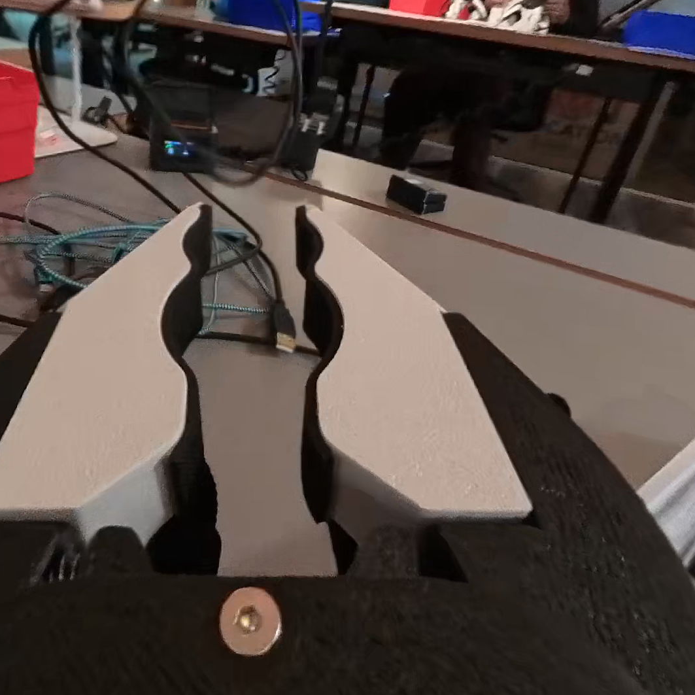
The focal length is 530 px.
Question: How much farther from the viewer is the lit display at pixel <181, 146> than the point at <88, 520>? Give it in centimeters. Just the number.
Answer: 47.6

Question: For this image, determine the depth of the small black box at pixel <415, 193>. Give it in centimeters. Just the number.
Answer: 59.3

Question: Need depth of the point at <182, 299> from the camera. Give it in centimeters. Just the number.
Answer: 9.7

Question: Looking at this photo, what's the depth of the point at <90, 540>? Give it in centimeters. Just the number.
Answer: 6.4

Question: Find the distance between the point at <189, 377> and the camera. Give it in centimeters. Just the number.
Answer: 8.1

